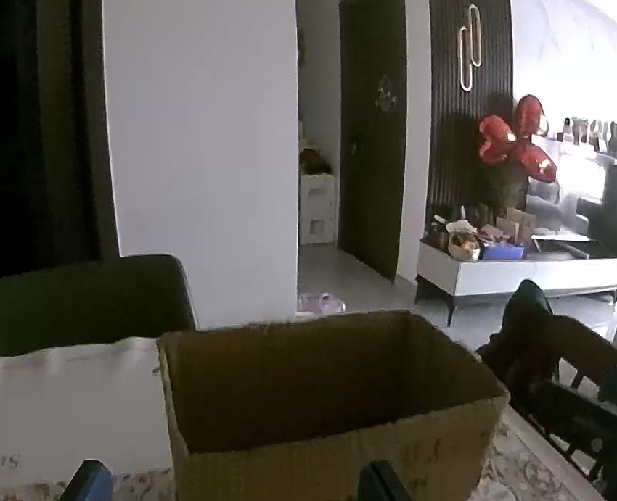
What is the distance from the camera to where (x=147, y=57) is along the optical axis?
47.03 inches

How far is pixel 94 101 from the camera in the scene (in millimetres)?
1165

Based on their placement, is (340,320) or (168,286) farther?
(168,286)

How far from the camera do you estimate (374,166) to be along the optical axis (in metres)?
3.210

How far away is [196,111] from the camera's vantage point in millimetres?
1300

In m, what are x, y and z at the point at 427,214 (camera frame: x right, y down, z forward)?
(0.718, -0.235, 2.650)

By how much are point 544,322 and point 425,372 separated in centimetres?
41.0

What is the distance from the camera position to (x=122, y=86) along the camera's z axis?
1189 mm

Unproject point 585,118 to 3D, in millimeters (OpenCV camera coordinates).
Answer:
(2159, -1143, 2900)

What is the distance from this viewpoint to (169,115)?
1.270m

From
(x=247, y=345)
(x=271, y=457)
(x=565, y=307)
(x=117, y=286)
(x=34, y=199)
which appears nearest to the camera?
(x=271, y=457)

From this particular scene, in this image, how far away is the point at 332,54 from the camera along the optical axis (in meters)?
3.537

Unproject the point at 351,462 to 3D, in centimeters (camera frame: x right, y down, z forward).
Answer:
(2.9, 12.5, 24.5)

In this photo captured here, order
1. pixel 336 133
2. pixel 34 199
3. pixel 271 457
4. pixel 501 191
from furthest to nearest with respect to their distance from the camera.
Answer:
pixel 336 133 > pixel 501 191 > pixel 34 199 > pixel 271 457

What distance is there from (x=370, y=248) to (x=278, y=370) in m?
3.002

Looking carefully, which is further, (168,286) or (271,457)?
(168,286)

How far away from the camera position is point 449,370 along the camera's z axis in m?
0.355

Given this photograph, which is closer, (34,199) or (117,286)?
(117,286)

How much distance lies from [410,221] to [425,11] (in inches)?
52.43

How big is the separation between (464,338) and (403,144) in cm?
129.2

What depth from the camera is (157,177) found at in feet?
4.279

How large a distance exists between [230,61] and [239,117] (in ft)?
0.601

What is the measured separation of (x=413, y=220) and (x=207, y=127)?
173.6 cm
